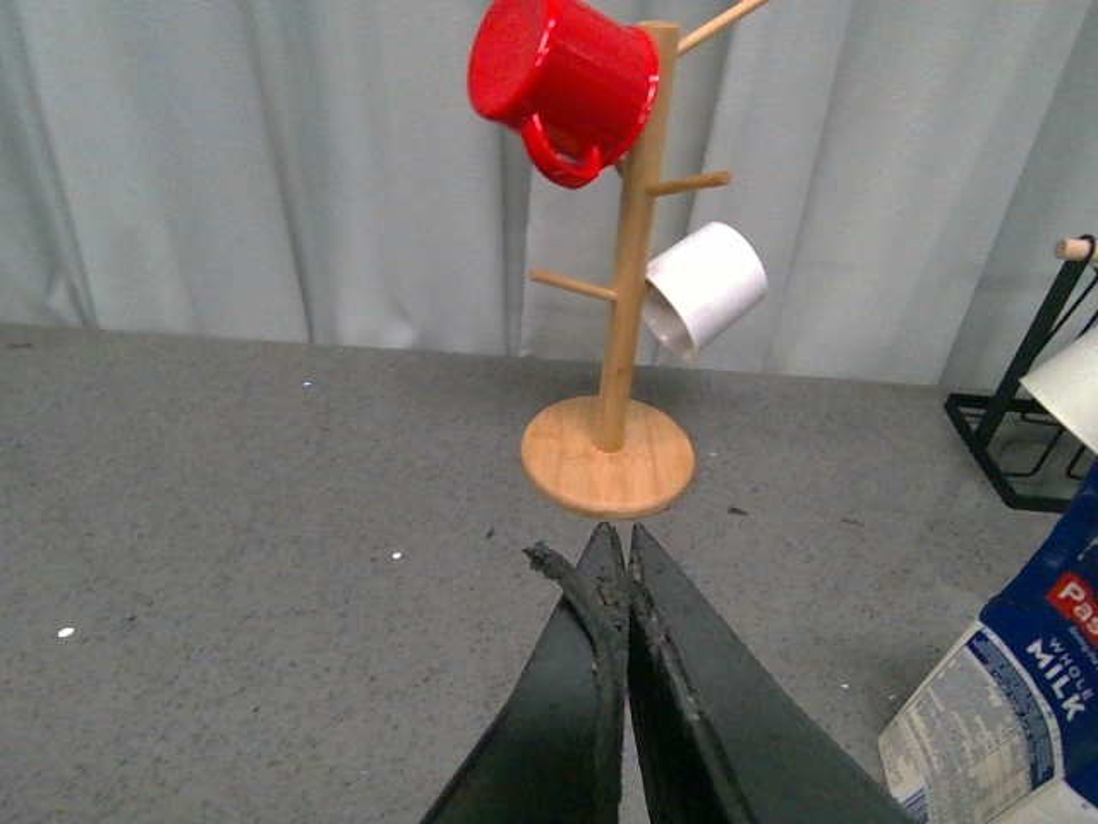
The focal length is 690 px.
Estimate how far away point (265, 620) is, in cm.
39.1
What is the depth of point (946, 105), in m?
0.498
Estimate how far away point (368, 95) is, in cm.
51.2
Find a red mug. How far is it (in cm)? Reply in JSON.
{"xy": [567, 76], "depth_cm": 31.0}
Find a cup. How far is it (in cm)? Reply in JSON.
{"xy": [707, 282], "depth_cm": 43.1}
